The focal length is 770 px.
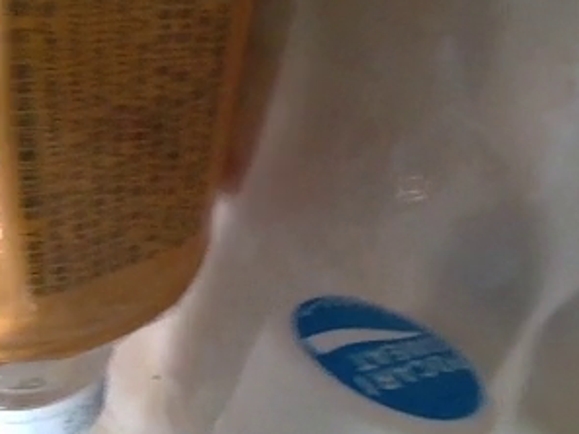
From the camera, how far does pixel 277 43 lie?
11.6 cm

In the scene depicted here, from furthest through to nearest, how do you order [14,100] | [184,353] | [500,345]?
[184,353] → [500,345] → [14,100]

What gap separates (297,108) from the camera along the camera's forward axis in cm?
11.7

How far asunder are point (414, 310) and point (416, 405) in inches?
0.92

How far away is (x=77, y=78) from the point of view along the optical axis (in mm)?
83

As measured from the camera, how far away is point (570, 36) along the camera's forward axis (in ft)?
0.267

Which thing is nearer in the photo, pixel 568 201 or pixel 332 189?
pixel 568 201

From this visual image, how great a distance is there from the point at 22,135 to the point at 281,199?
0.052 meters

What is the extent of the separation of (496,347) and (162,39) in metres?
0.058

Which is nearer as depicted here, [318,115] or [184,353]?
[318,115]

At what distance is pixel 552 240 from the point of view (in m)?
0.090

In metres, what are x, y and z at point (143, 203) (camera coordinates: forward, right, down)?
(0.099, -0.019, -0.002)

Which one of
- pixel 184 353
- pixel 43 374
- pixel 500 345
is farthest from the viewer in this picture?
pixel 184 353

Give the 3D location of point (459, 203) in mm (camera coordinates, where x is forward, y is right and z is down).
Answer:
(99, 22, -2)

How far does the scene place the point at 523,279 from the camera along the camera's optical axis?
0.095 meters

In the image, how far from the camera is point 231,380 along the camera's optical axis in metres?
0.155

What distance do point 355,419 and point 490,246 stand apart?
0.092ft

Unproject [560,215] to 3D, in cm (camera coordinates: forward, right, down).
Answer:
(8.8, 3.1, 0.0)

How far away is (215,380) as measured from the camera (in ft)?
0.521

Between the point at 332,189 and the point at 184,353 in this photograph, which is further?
the point at 184,353

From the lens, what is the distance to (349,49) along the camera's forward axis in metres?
0.106
